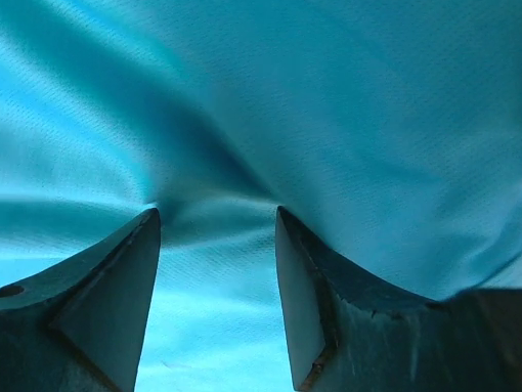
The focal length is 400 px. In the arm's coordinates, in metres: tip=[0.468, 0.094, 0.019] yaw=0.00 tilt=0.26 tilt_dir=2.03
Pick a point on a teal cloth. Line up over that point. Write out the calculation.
Teal cloth: pixel (214, 74)
Where the gripper would land: (216, 216)
Error right in the picture: about 0.001 m
Error up in the picture: about 0.057 m
Picture right, in the arm's axes = (cos(yaw), sin(yaw)) = (cos(0.00), sin(0.00)) = (1.000, 0.000)
Picture up, in the arm's axes = (-sin(yaw), cos(yaw)) = (0.000, 1.000)
Move = error right * picture right + error up * picture up = 0.001 * (1.000, 0.000) + 0.057 * (0.000, 1.000) = (0.001, 0.057) m
New position = tip + move = (0.468, 0.094) + (0.001, 0.057) = (0.469, 0.151) m
Distance to move = sqrt(0.001^2 + 0.057^2) = 0.057 m
Lined up before the move (within 0.02 m)? 0.057 >= 0.02, so no
